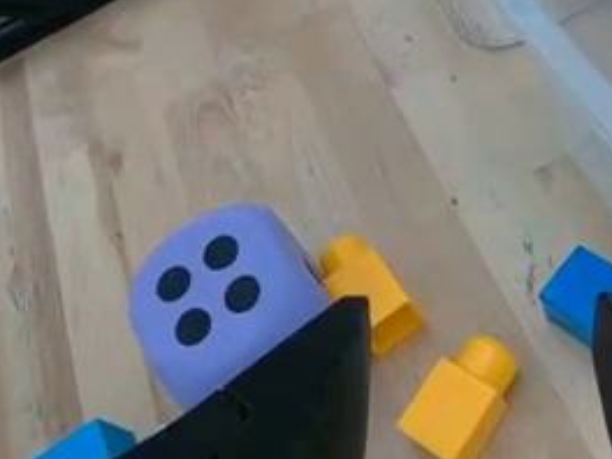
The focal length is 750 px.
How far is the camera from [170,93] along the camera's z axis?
526mm

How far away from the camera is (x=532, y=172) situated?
39.4cm

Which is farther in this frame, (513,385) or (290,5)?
(290,5)

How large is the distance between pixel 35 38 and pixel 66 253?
205mm

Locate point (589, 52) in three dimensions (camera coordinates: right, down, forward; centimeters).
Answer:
(16.5, -10.3, 41.3)

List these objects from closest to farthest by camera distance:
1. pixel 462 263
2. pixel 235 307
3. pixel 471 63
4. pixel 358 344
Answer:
1. pixel 358 344
2. pixel 235 307
3. pixel 462 263
4. pixel 471 63

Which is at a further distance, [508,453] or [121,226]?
[121,226]

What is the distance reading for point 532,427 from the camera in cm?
33.7

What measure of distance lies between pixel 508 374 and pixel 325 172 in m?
0.170

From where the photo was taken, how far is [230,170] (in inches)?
18.65

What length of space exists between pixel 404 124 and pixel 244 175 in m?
0.104

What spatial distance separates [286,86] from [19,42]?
0.795 feet

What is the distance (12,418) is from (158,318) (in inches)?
6.32

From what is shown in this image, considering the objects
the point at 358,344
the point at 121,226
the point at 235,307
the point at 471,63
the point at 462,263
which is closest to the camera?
the point at 358,344

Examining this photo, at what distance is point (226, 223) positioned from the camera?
13.98 inches

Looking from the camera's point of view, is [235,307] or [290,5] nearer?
[235,307]

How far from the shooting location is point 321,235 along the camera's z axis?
16.81 inches

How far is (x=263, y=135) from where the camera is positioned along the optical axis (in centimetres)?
47.7

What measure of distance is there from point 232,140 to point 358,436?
1.327ft

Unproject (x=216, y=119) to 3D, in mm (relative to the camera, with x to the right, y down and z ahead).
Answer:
(-56, -72, 499)

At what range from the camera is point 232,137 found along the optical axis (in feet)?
1.595

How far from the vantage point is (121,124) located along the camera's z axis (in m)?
0.530

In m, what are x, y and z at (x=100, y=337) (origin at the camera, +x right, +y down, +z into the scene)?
(-0.116, 0.061, 0.455)
